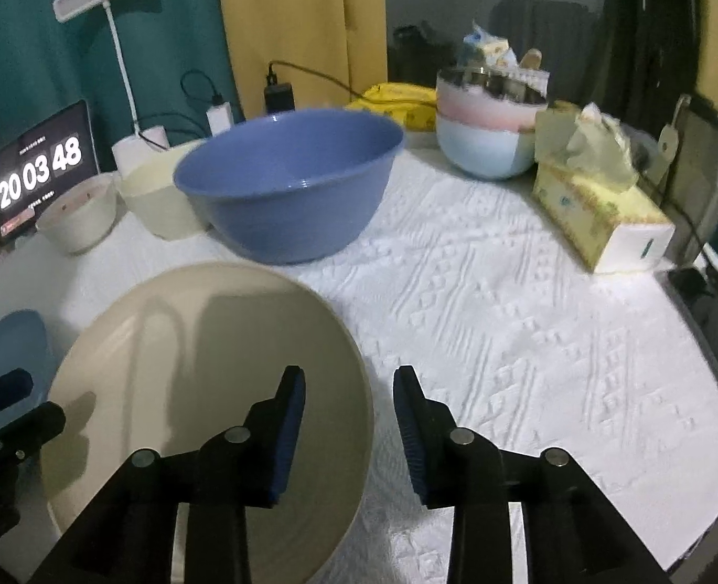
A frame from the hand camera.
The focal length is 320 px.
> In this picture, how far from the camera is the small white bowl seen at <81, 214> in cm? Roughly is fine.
23 cm
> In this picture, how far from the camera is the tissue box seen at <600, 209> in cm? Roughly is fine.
18 cm
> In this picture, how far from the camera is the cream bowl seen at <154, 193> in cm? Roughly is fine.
21 cm
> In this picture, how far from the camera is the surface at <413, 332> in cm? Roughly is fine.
19 cm
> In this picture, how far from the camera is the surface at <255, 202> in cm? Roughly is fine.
16 cm
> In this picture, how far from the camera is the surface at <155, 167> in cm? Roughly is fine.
28 cm
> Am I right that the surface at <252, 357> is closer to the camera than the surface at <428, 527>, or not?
no
